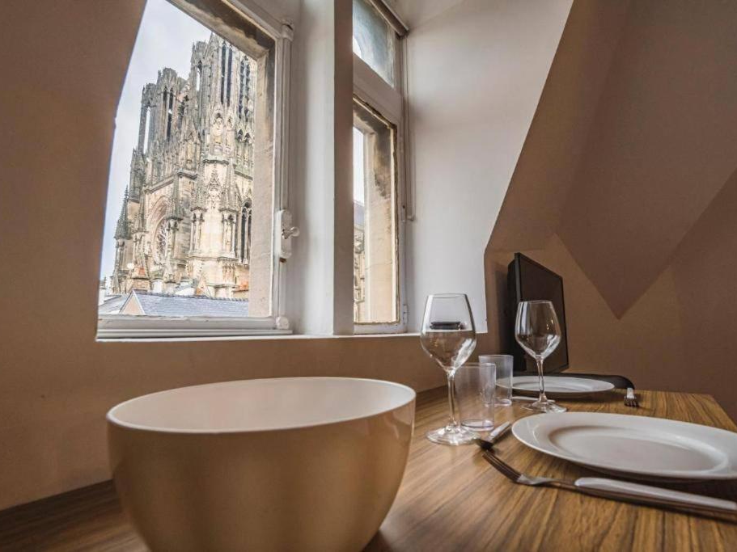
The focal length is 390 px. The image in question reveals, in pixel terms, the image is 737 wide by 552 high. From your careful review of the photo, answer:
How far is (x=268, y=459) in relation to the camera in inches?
8.2

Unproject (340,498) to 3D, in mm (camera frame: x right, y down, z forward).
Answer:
(-16, 131, 229)

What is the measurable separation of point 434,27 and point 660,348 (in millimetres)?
2667

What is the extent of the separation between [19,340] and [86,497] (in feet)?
0.63

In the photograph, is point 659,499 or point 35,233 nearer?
point 659,499

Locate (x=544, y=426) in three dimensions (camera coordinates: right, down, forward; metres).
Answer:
(0.26, 0.23, 0.58)

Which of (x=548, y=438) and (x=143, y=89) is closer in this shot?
(x=548, y=438)

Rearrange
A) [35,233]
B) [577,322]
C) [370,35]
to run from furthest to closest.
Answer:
[577,322] → [370,35] → [35,233]

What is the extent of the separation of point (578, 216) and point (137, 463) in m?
3.06

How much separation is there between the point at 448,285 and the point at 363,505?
151cm

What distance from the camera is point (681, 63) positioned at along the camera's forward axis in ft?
6.84

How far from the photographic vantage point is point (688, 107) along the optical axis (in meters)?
2.18

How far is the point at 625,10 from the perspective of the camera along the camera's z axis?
2048 millimetres

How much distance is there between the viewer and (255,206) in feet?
3.49

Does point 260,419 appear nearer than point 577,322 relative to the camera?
Yes

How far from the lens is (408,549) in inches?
11.9

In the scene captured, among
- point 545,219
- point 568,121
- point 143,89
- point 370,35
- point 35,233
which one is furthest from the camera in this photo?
point 545,219

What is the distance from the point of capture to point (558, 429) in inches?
22.9

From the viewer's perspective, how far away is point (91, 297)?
1.67ft

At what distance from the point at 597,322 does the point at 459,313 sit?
274cm

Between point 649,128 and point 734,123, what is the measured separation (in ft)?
1.35

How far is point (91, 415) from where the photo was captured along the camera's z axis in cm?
49

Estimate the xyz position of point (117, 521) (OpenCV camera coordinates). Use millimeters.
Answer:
(-241, 237, 381)
